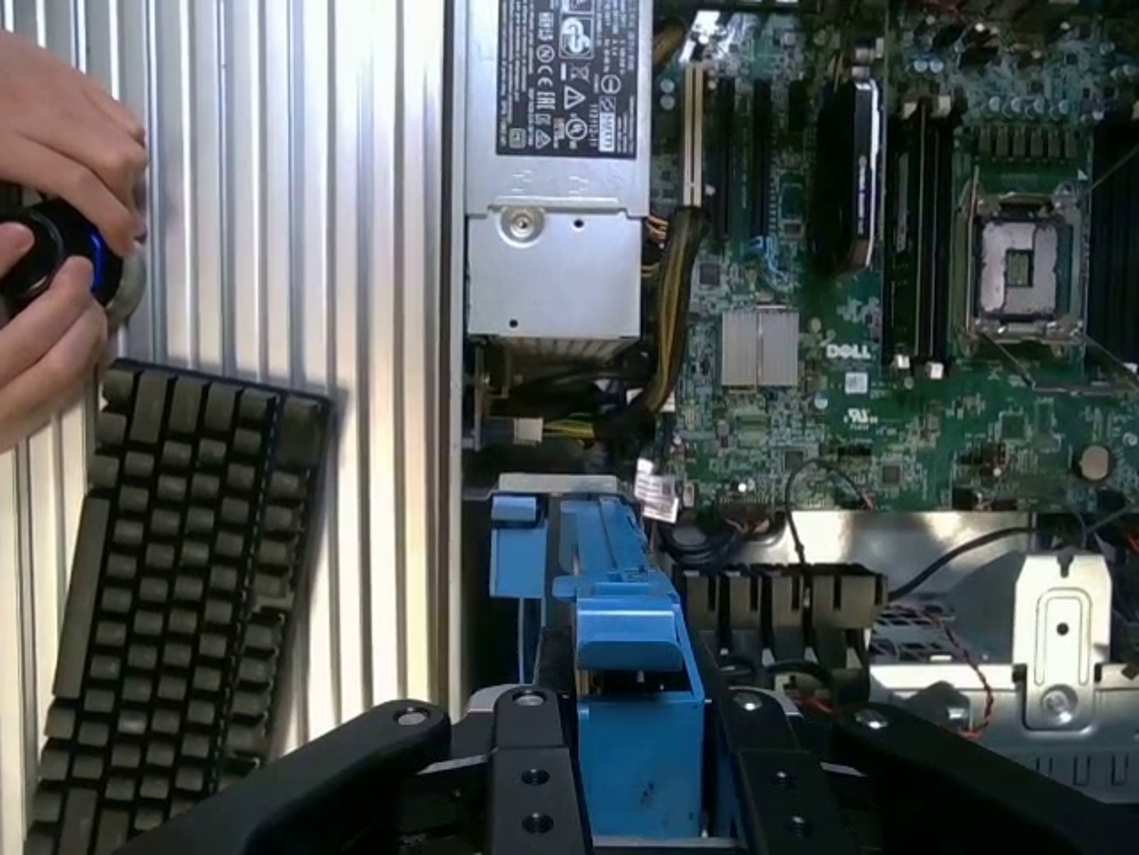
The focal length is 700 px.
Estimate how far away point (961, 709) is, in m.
0.27
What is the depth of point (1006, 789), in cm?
8.3
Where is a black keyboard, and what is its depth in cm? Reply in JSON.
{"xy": [203, 471], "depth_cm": 38.8}
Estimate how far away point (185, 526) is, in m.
0.39
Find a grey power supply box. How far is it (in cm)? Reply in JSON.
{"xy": [559, 70], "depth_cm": 24.9}
